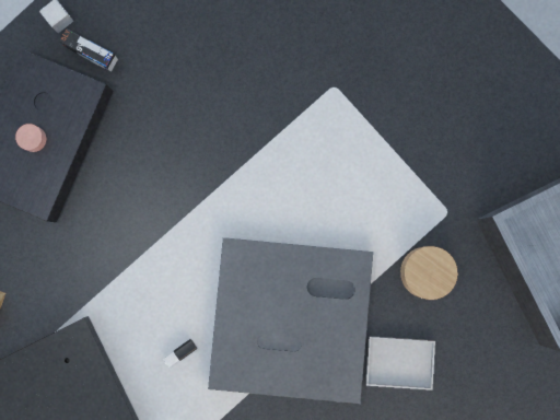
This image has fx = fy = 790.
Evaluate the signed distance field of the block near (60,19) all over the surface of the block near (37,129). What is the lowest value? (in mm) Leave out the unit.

39

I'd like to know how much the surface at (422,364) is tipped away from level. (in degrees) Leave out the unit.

0

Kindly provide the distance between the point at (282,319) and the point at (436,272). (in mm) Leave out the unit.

186

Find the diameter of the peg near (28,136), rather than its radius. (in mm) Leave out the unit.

29

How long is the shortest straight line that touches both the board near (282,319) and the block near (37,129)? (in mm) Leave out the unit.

192

